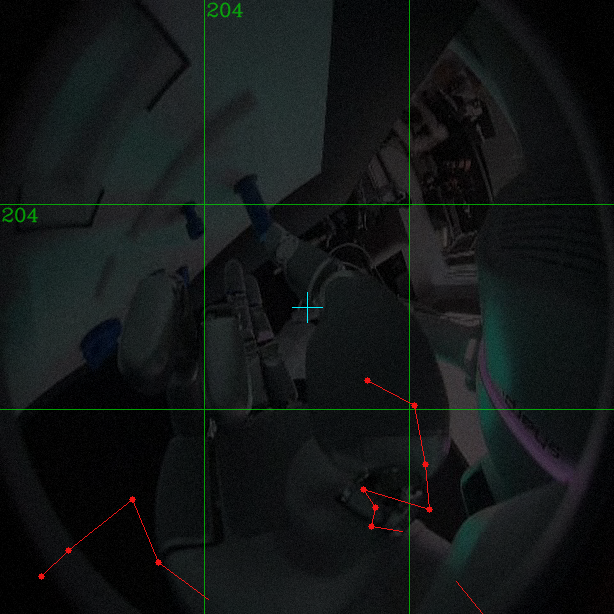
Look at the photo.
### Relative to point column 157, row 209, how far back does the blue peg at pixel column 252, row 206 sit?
Roughly 4.1 centimeters

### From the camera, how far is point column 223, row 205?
Roughly 13.7 centimeters

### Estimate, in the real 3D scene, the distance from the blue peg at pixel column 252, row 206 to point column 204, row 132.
Roughly 6.0 centimeters

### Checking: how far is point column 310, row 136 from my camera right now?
Roughly 13.0 centimeters

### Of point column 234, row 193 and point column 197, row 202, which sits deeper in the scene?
Point column 234, row 193

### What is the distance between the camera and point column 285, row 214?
Roughly 30.0 centimeters

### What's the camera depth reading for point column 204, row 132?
Roughly 6.3 centimeters

